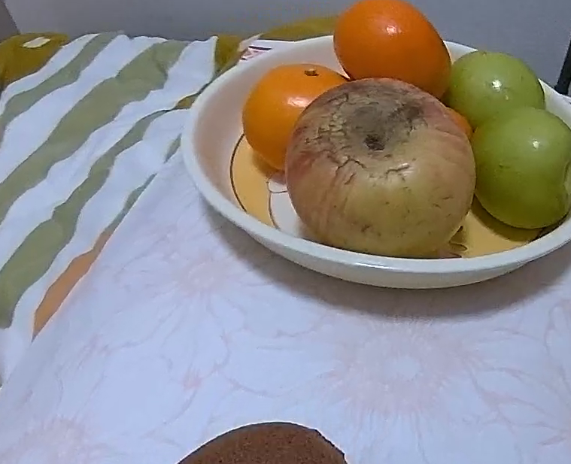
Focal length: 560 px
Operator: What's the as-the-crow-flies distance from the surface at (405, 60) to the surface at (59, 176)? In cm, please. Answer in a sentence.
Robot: Measured point to point, the surface at (405, 60) and the surface at (59, 176) are 51.9 cm apart.
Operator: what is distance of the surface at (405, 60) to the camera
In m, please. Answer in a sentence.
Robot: The surface at (405, 60) has a depth from the camera of 0.235 m.
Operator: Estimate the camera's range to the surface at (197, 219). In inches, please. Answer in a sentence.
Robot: The distance between the lens and the surface at (197, 219) is 10.6 in.
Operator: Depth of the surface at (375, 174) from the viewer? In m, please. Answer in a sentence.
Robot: From the lens, the surface at (375, 174) is about 0.188 m away.
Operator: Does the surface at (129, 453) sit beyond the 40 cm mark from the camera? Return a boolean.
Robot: false
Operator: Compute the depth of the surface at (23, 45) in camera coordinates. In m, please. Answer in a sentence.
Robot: Looking through the camera, the surface at (23, 45) is about 0.950 m away.
